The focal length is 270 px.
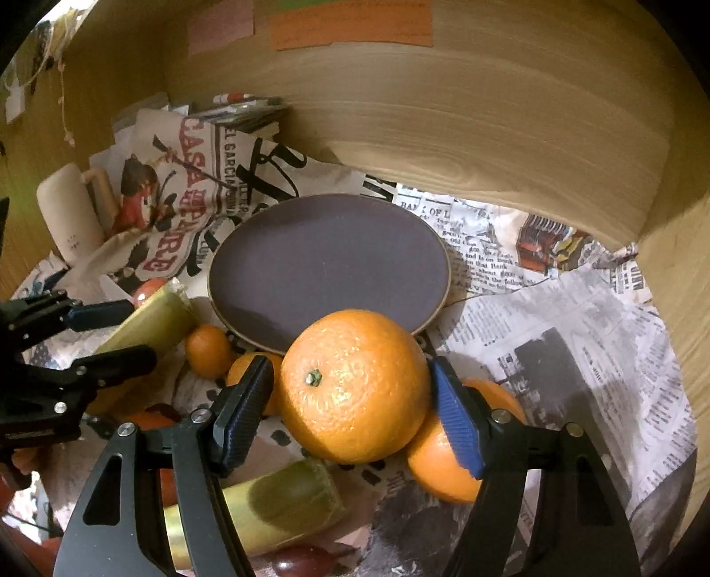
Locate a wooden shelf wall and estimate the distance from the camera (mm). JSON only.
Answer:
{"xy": [488, 133], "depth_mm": 236}

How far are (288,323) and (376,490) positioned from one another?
11.8cm

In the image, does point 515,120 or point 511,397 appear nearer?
point 511,397

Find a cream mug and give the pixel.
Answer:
[67,213]

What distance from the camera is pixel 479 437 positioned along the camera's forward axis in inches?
2.50

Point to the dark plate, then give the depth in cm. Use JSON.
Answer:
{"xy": [329, 266], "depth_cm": 22.6}

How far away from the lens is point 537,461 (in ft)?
0.186

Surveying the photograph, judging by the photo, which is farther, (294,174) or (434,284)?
(294,174)

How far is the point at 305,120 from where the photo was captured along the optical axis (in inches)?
12.25

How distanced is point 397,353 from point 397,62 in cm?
30.7

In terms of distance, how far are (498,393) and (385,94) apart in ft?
1.030

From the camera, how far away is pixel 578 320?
190mm

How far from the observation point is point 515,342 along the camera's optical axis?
175 millimetres

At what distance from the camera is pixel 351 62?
9.29 inches

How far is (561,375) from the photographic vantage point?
5.95 inches

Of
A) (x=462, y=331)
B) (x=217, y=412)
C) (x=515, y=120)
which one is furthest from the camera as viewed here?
(x=515, y=120)

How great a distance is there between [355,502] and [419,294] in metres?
0.142

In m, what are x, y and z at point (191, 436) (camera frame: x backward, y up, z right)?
(-0.062, -0.041, -0.045)

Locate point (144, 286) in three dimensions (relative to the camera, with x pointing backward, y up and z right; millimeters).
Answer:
(-165, 6, -153)

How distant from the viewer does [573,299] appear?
0.213 metres
